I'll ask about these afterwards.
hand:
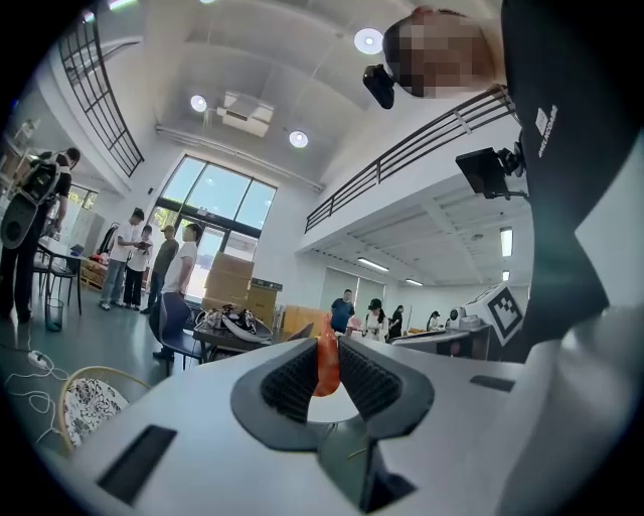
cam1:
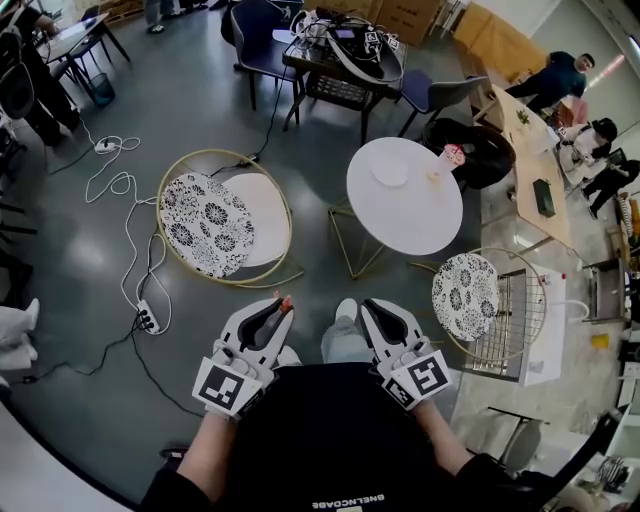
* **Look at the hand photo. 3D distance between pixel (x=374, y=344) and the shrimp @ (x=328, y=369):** 0.04 m
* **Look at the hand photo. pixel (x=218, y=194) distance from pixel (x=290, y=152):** 2.66 m
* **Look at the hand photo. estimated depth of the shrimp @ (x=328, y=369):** 0.10 m
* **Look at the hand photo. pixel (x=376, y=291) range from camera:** 5.94 m
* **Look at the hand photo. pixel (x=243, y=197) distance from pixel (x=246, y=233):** 1.28 m
